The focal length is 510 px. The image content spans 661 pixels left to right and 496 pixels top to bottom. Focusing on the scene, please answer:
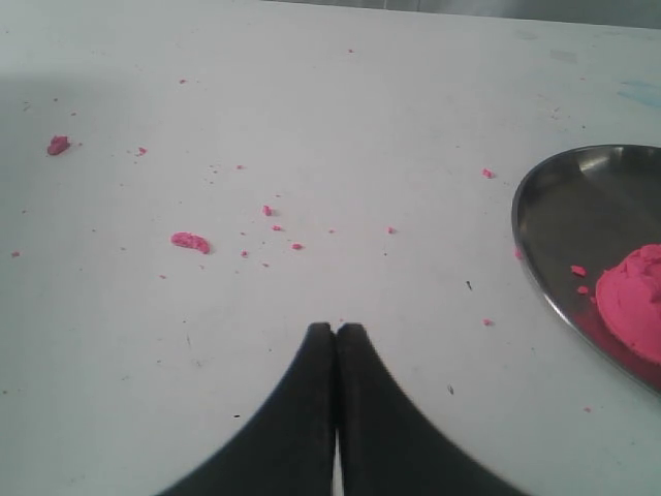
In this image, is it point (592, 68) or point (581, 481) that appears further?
point (592, 68)

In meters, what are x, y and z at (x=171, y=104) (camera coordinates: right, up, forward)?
(-0.133, 0.102, 0.434)

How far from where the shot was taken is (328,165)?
38.8cm

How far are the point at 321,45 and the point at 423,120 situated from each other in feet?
0.596

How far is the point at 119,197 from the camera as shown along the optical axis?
335 mm

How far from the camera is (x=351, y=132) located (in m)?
0.429

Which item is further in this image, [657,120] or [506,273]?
[657,120]

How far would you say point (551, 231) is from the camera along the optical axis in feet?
1.149

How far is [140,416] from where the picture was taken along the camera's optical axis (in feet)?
0.739

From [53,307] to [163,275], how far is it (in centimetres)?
5.6

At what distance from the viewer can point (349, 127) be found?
0.434 metres

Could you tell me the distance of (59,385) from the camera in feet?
0.766

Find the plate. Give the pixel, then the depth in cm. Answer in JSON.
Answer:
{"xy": [536, 258], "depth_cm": 32.7}

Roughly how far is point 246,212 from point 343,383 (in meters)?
0.256

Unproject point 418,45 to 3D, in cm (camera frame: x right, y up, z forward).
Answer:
(10.5, 20.9, 59.7)

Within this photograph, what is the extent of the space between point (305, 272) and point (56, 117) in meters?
0.250

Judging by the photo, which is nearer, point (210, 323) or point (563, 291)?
point (210, 323)

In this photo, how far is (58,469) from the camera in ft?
0.676
